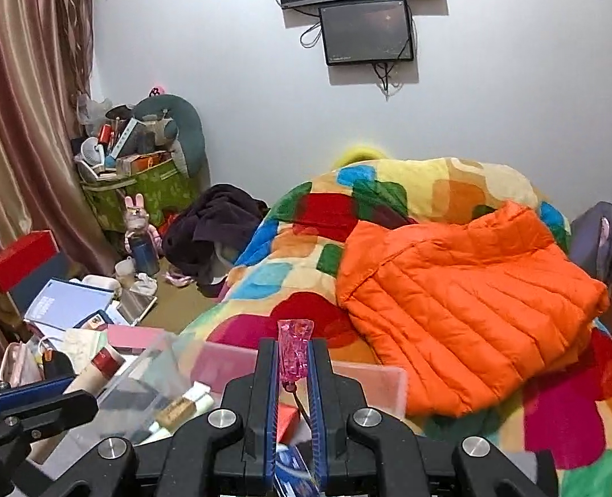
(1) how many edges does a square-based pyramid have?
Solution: 8 edges
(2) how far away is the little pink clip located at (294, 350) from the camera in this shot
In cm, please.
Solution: The depth is 11.6cm.
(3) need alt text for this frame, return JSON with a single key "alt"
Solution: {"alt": "A robot gripper holding a small pink item above a clear bin in a cluttered bedroom"}
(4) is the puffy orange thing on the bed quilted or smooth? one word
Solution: Quilted
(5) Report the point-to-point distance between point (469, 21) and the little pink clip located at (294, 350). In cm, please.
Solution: About 166.0cm, straight-line.
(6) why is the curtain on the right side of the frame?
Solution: It isn't, the curtain is on the left side.
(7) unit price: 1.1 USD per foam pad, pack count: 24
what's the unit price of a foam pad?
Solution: Each foam pad costs 1.1 USD.
